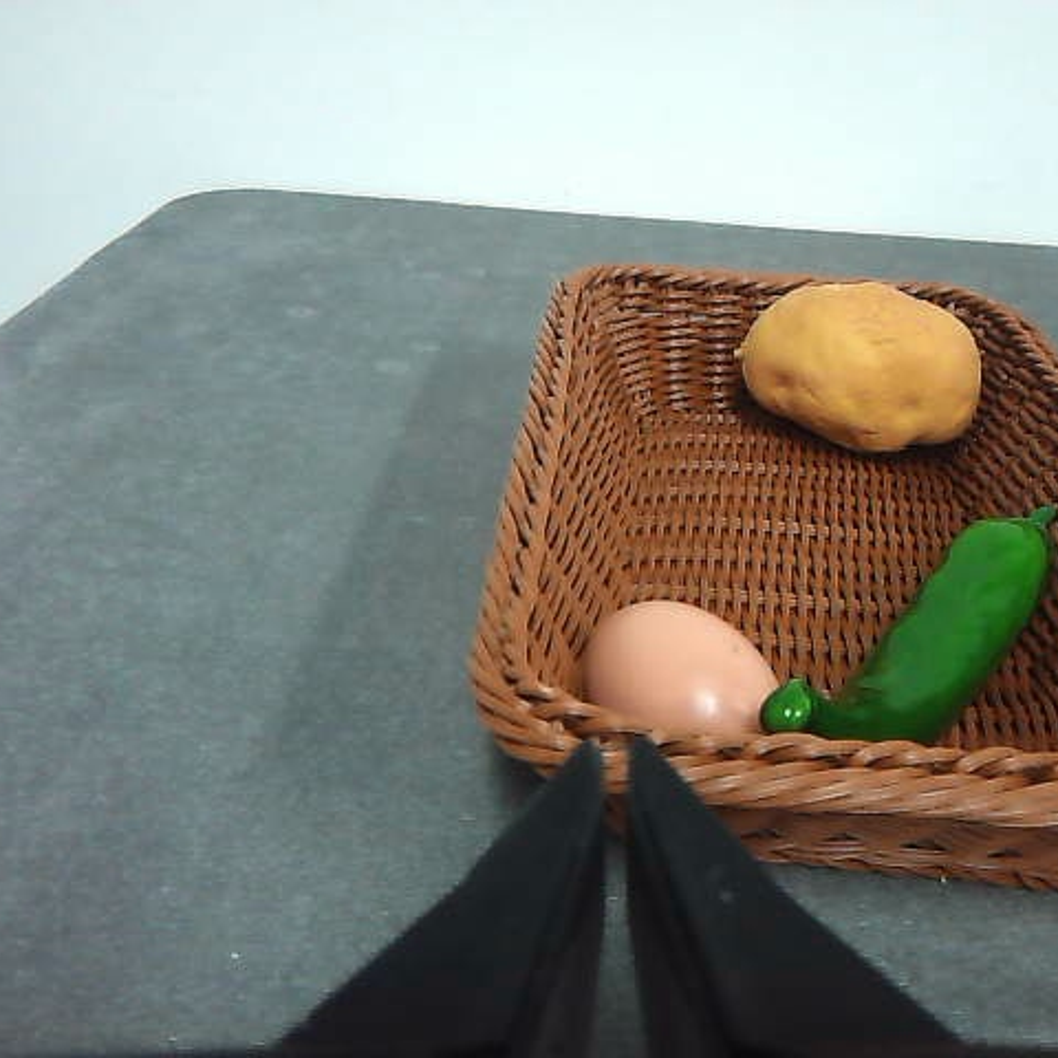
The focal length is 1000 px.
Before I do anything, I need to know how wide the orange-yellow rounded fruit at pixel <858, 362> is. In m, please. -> 0.064 m
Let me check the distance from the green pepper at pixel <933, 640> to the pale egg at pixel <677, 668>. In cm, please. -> 7.7 cm
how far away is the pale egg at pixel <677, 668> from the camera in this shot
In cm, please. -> 24.4 cm
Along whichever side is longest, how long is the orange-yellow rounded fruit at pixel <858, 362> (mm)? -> 92 mm
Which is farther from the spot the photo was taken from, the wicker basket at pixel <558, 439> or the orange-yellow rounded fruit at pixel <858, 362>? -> the orange-yellow rounded fruit
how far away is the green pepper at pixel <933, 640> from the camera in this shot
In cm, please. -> 27.2 cm
